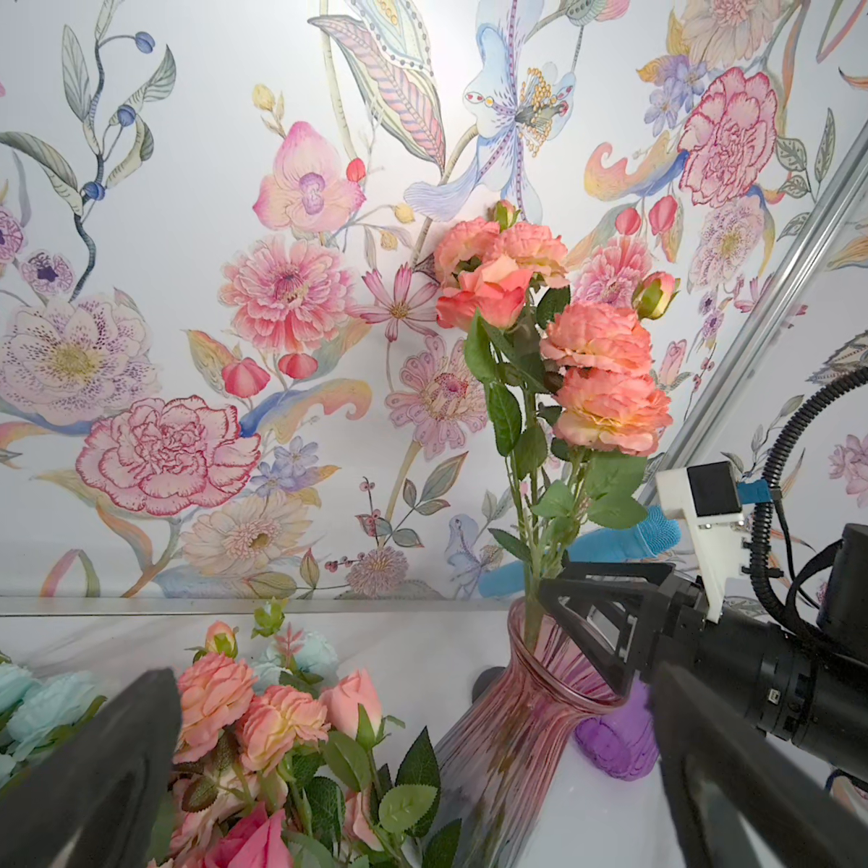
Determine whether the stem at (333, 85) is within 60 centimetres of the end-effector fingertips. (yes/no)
yes
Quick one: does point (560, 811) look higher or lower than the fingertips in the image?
lower
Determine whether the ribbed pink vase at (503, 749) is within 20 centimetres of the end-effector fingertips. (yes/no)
no
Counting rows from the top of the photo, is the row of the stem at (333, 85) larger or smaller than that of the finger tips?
smaller
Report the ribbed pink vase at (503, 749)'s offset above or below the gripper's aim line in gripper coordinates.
down: 28.8 centimetres
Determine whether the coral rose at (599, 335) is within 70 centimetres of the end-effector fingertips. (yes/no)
yes
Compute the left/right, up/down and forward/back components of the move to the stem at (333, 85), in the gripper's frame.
left: 6.9 centimetres, up: 14.0 centimetres, forward: 41.8 centimetres
